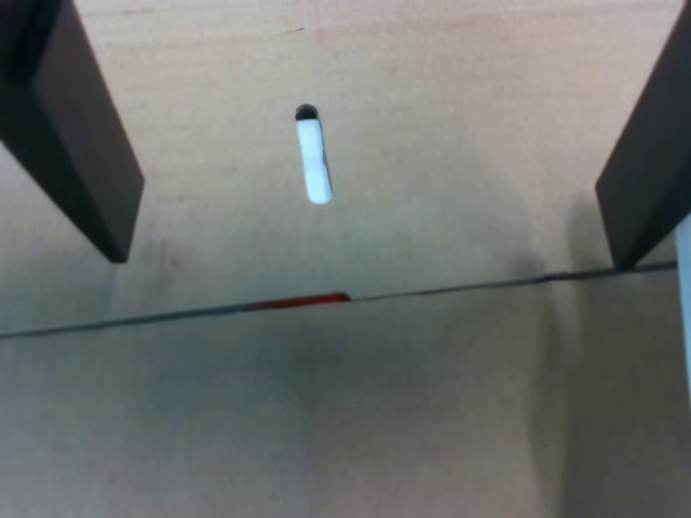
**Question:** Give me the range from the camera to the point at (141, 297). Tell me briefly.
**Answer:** The point at (141, 297) sits 0.126 m from the camera.

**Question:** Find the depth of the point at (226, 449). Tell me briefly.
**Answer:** From the lens, the point at (226, 449) is about 0.112 m away.

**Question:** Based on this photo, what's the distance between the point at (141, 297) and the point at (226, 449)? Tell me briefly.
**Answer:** Taking depth into account, the point at (141, 297) and the point at (226, 449) are 0.034 m apart.

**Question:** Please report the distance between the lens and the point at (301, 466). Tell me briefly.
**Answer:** The point at (301, 466) appears at a camera distance of 0.111 m.

